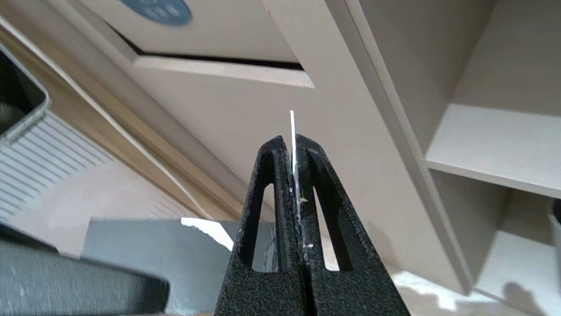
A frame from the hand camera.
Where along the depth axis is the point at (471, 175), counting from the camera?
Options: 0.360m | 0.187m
0.360m
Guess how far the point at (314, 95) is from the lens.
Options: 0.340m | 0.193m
0.340m
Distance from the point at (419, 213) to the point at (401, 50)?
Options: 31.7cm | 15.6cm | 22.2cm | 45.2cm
22.2cm
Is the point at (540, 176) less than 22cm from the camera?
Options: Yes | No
No
